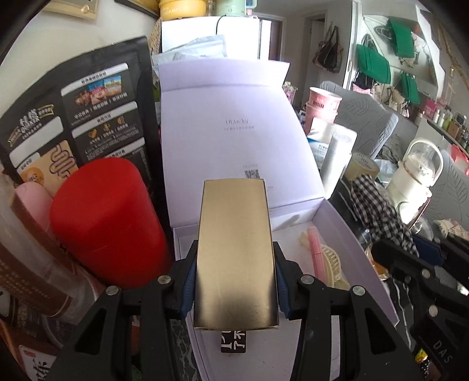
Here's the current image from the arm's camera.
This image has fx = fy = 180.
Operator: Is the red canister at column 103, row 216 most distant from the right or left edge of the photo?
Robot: Right.
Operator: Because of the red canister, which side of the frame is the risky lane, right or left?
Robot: Left.
